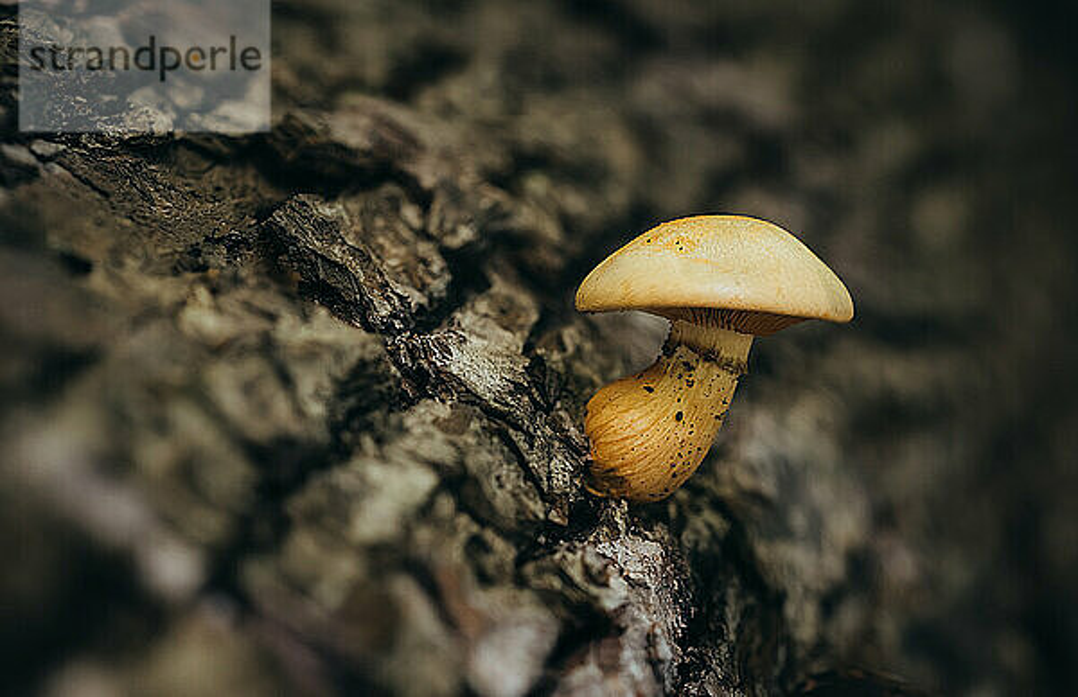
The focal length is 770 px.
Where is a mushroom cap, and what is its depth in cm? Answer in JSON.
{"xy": [717, 273], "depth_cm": 11.2}
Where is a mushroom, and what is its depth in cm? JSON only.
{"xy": [699, 342], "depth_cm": 13.3}
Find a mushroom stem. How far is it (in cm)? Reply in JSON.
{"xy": [665, 410], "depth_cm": 13.3}
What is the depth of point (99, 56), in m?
0.14
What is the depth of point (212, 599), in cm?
9.0
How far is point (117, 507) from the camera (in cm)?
8.9
